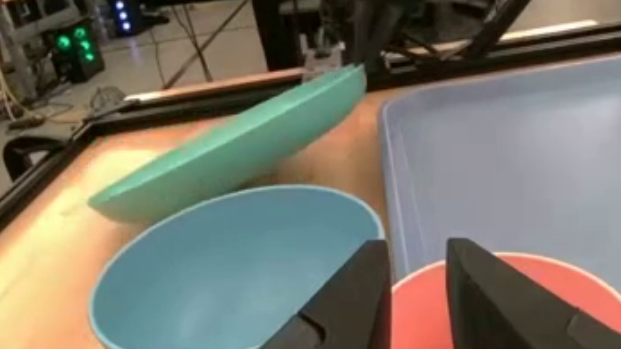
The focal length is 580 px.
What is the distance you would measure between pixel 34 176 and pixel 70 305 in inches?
10.84

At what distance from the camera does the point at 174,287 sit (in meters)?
0.362

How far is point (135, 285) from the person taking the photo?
339 mm

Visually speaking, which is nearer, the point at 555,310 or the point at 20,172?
the point at 555,310

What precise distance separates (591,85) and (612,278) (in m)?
0.339

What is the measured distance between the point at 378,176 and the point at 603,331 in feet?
1.489

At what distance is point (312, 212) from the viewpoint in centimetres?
36.5

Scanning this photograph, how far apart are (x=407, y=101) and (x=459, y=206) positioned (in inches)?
8.22

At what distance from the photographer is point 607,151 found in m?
0.471

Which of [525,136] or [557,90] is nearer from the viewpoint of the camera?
[525,136]

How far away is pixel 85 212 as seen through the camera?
1.907ft

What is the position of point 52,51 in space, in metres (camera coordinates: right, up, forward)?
(-1.854, 0.898, 4.316)

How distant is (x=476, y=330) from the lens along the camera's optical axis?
0.084 metres

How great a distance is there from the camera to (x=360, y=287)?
0.275 feet

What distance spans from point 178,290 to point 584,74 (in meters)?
0.486

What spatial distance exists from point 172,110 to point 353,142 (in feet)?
0.950

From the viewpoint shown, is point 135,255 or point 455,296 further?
point 135,255

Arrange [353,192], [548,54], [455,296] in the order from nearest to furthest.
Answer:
[455,296]
[353,192]
[548,54]

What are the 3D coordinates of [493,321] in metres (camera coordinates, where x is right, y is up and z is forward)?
(0.025, -0.020, 0.076)

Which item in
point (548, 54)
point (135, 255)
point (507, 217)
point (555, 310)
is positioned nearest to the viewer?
point (555, 310)

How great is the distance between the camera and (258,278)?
37.8cm

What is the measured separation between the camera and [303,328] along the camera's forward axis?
2.84 inches

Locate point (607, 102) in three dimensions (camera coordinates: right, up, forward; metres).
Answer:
(0.300, 0.072, 0.558)
